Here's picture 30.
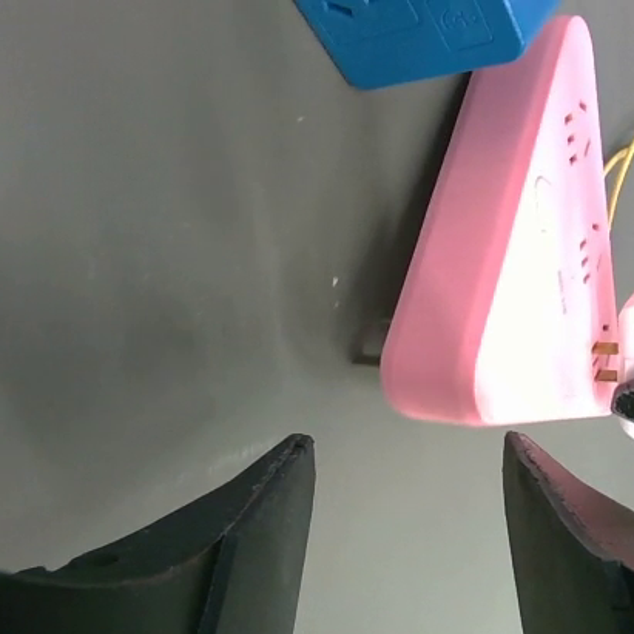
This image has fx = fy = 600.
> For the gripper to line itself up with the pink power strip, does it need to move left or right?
right
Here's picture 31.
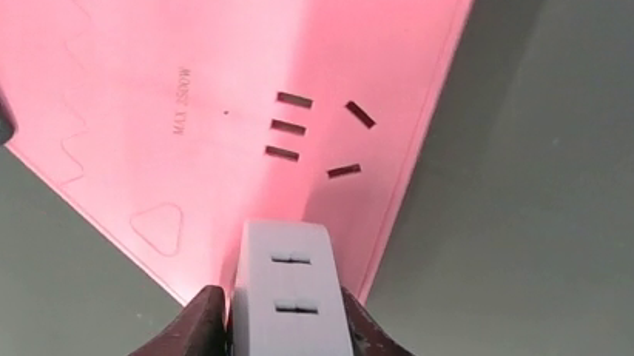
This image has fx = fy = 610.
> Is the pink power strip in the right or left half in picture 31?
left
